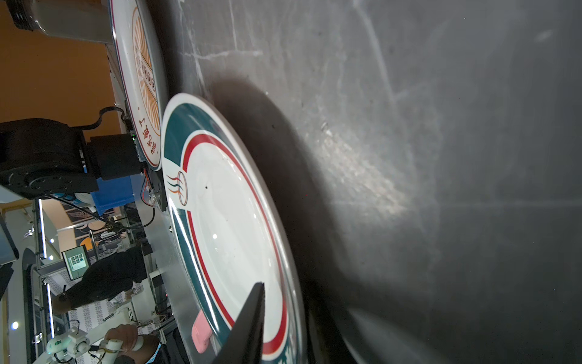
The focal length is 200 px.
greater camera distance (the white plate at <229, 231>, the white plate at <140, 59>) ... white plate at <140, 59>
